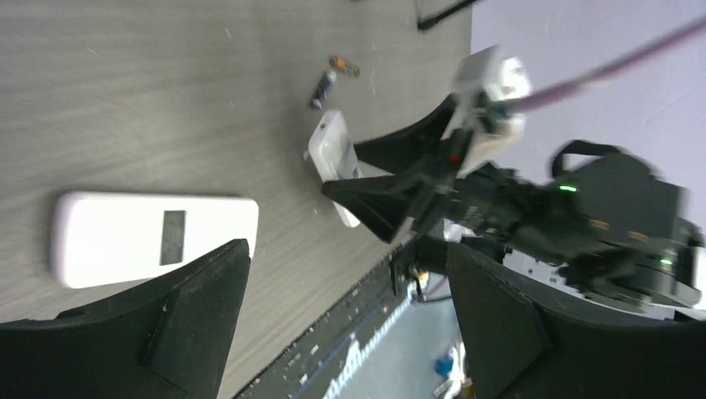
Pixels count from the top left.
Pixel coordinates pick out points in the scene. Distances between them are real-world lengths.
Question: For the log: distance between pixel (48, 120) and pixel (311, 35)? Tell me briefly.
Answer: I get 22.7 centimetres.

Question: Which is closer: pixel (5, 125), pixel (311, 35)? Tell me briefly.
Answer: Pixel (5, 125) is nearer the lens.

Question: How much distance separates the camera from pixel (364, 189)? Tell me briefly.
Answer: Estimated at 29.3 centimetres.

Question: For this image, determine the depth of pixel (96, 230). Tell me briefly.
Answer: It's roughly 20.0 centimetres from the lens.

